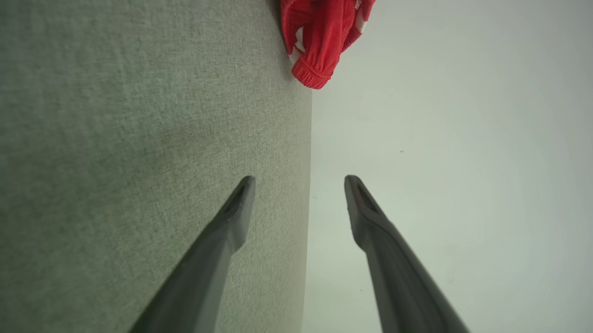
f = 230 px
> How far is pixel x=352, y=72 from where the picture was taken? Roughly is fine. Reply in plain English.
528 mm.
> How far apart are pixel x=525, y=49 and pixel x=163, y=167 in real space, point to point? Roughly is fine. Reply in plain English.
Around 692 mm, point to point.
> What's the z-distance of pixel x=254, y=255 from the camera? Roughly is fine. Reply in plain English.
The depth is 196 mm.
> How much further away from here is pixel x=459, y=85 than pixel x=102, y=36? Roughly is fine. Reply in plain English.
429 mm.
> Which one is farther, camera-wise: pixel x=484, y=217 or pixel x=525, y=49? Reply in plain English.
Pixel x=484, y=217.
